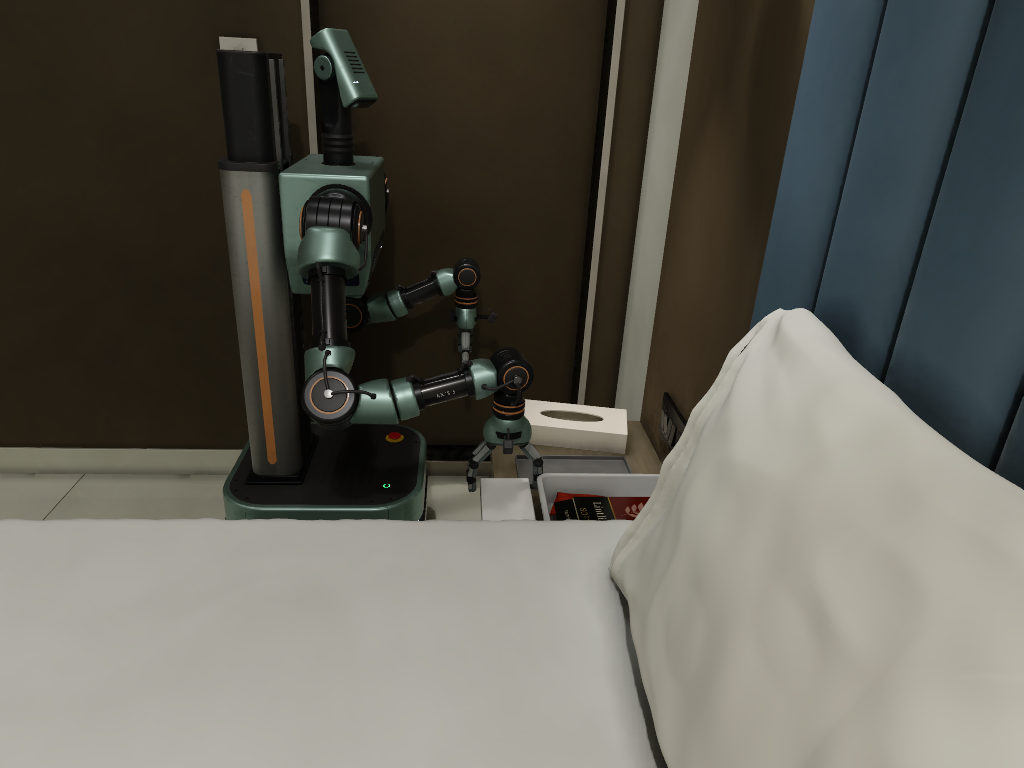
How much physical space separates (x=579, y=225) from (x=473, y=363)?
2.916 feet

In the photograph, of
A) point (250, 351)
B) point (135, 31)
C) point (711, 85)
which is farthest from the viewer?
point (135, 31)

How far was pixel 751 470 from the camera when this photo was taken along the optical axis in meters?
0.635

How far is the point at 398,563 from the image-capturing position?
3.123ft

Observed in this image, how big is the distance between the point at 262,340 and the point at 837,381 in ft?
3.965

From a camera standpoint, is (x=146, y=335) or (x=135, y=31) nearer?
(x=135, y=31)

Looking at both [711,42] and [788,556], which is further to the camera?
[711,42]

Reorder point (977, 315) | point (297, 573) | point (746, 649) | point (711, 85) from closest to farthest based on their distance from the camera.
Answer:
point (746, 649), point (977, 315), point (297, 573), point (711, 85)

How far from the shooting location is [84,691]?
738 millimetres

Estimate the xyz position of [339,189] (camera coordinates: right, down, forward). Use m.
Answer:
(-0.324, -0.365, 1.334)

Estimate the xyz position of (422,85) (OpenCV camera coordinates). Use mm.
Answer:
(-229, -764, 1817)

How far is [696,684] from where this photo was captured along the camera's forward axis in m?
0.597

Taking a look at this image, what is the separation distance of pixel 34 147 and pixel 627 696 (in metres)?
1.857

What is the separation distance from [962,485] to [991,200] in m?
0.245

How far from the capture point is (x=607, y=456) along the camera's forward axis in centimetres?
153.0

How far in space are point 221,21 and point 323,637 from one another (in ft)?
4.866

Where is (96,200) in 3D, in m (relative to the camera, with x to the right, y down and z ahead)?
(-1.051, -0.464, 1.797)

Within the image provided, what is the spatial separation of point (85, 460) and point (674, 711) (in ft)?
6.614

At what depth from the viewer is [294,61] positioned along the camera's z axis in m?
1.700

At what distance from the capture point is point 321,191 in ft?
4.411

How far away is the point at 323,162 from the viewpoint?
1.471 meters

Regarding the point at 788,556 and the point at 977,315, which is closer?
the point at 788,556

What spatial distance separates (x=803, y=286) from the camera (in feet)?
2.927
